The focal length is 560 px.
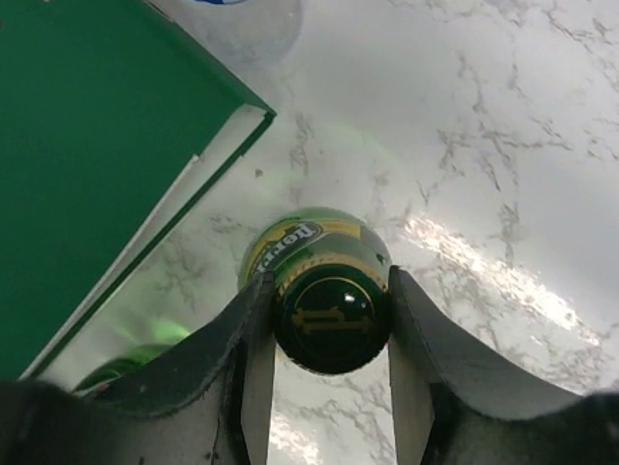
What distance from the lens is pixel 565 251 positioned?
1.120 ft

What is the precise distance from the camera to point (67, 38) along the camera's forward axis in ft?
0.946

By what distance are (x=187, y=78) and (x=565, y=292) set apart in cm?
25.7

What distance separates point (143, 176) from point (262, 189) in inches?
3.23

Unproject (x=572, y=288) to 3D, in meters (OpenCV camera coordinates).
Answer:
(0.166, 0.035, 0.340)

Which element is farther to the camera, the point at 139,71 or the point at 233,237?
the point at 233,237

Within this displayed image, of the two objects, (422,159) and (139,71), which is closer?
(139,71)

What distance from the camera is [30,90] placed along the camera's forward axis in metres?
0.298

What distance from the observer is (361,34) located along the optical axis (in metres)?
0.351

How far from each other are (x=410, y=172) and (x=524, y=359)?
13.7 cm

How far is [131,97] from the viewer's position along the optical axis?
0.286m

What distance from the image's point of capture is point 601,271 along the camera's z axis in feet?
1.115

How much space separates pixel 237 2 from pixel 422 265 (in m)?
0.187

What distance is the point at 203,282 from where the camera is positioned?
0.351m

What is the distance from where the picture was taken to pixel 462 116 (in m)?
0.347

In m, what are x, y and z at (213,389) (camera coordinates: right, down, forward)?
(-0.013, 0.021, 0.077)

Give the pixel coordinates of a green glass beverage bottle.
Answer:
[332,299]

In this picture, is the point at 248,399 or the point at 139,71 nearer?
the point at 248,399
